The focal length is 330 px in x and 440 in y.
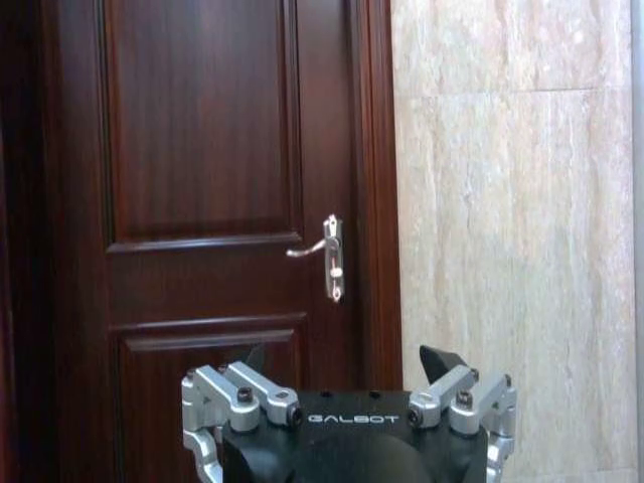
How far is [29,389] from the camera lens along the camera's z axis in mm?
662

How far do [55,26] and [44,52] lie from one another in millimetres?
49

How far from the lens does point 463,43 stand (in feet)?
2.18

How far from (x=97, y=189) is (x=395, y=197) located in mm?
655

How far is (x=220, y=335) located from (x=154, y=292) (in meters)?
0.17

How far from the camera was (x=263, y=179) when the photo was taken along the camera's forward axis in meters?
0.75

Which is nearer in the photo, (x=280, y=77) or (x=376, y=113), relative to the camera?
(x=376, y=113)

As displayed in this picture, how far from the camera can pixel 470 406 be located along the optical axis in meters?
0.13

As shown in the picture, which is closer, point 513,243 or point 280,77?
point 513,243

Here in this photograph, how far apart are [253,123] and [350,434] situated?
69.6 cm

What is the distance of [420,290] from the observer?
0.66m

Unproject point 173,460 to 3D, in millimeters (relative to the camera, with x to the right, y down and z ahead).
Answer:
(-351, 374, 745)

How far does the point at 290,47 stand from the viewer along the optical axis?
29.25 inches

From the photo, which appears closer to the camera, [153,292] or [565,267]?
[565,267]

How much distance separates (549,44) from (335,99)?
17.66 inches

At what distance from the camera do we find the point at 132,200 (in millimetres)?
733

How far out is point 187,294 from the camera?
74.3cm

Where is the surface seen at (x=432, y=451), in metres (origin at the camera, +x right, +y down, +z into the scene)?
(0.038, 0.056, 0.117)

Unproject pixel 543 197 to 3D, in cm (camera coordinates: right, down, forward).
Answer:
(44.6, -7.0, 66.9)

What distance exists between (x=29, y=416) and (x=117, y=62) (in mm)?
584

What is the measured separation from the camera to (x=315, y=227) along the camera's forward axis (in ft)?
2.47
